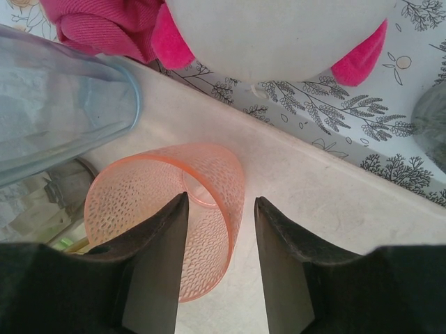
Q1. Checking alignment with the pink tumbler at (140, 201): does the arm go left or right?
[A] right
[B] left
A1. [B]

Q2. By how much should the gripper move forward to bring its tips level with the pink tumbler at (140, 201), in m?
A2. 0.011 metres

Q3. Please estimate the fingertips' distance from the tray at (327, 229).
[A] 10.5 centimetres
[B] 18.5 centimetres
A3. [A]

